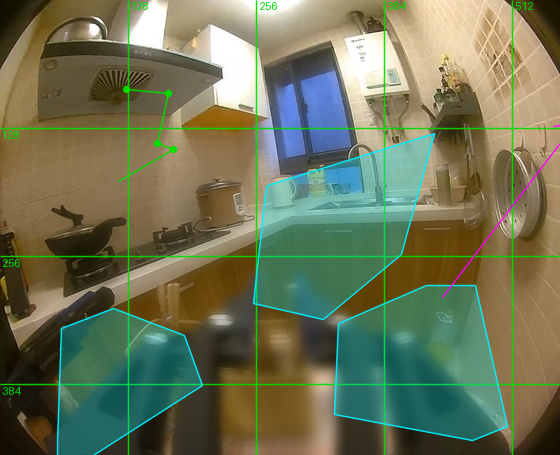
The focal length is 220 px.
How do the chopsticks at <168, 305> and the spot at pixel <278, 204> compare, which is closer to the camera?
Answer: chopsticks at <168, 305>
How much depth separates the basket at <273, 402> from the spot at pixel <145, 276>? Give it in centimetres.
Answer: 36.5
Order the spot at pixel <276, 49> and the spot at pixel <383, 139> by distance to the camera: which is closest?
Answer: spot at pixel <383, 139>
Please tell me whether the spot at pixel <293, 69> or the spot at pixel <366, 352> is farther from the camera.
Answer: spot at pixel <293, 69>
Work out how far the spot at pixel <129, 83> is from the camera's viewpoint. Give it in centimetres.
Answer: 62.8
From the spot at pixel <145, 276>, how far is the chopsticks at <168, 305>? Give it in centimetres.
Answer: 39.3
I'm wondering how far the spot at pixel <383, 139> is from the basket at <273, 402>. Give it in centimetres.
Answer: 159.0
